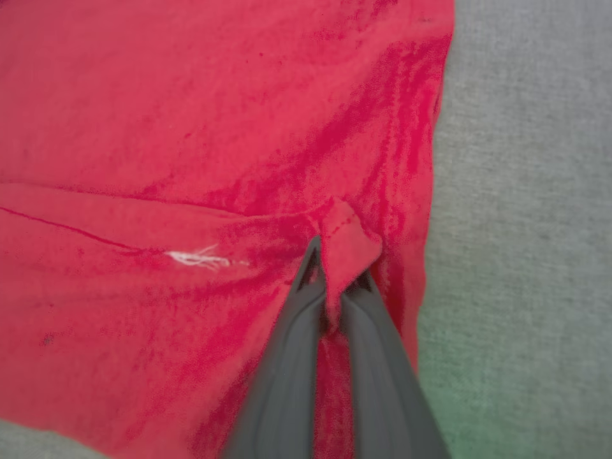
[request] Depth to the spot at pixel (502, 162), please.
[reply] about 4.2 in
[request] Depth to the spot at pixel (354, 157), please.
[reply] about 4.4 in
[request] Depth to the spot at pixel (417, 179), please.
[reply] about 4.2 in
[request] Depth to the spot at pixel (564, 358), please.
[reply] about 3.5 in
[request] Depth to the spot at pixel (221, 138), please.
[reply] about 4.8 in
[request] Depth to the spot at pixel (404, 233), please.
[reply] about 4.0 in
